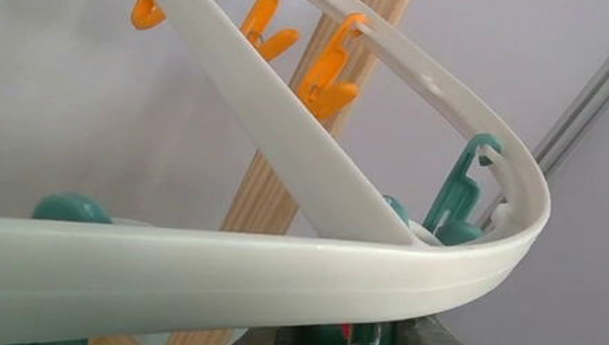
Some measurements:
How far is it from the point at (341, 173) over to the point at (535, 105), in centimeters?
Taking depth into account, the point at (341, 173) and the point at (535, 105) are 69.2 cm apart.
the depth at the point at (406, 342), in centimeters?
From where the picture was taken, the point at (406, 342) is about 10.5 cm away.
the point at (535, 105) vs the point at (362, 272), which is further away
Comparing how far the point at (535, 105) and the point at (362, 272) are from the camera, the farther is the point at (535, 105).
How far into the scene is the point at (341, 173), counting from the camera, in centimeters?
The point at (341, 173) appears at a camera distance of 14.6 cm.
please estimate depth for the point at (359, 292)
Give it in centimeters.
The point at (359, 292) sits 10.9 cm from the camera.
